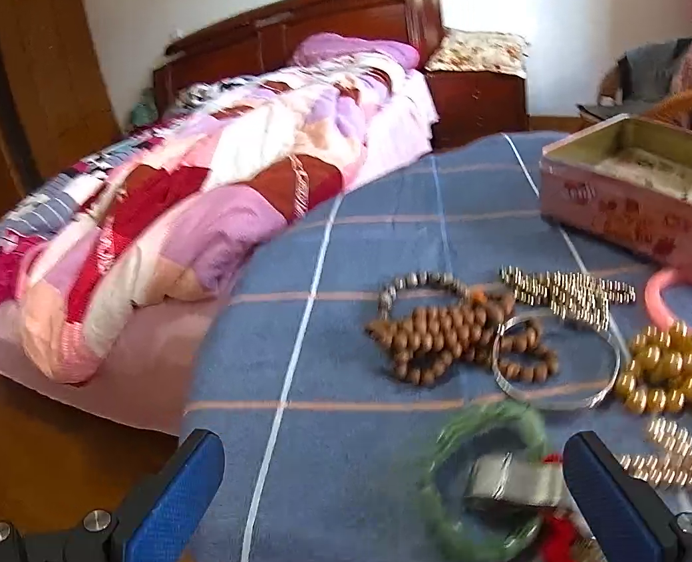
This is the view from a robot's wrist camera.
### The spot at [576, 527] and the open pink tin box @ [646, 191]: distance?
8.1 inches

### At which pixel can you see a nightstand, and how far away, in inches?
[478, 85], 73.8 inches

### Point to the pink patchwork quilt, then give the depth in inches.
[176, 218], 23.4 inches

